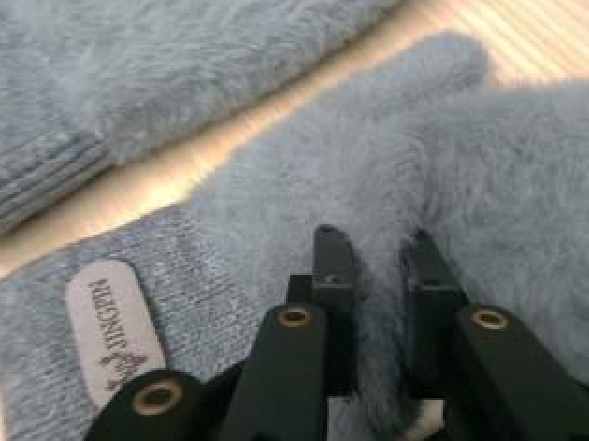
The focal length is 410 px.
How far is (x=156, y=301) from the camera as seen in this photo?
109 mm

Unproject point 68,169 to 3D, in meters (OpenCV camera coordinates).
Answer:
(-0.071, -0.016, 0.134)

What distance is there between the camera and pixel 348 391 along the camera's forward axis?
76mm

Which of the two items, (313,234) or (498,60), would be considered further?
(498,60)

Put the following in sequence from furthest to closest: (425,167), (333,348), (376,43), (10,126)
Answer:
1. (376,43)
2. (10,126)
3. (425,167)
4. (333,348)

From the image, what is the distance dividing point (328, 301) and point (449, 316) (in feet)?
0.073

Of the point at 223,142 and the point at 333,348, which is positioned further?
the point at 223,142

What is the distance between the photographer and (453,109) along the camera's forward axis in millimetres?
114

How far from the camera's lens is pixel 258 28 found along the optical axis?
13.9cm

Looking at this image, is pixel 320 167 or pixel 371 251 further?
pixel 320 167

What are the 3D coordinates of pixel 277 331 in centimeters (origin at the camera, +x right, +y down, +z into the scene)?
(-0.3, 1.8, 6.6)

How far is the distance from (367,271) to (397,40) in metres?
0.105

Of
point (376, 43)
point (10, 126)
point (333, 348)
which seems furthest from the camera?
point (376, 43)

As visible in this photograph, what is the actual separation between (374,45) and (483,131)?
6.6cm

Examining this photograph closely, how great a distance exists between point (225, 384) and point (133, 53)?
114mm

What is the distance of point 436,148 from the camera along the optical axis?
10.5 centimetres

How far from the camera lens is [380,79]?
0.416 ft

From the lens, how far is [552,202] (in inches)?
3.82

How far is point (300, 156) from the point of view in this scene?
11.7 centimetres

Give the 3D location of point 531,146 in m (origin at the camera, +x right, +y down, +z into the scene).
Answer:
(0.064, -0.020, 0.105)

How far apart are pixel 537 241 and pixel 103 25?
147 millimetres

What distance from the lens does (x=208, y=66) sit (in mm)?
136

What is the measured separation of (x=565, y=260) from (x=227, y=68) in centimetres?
11.5
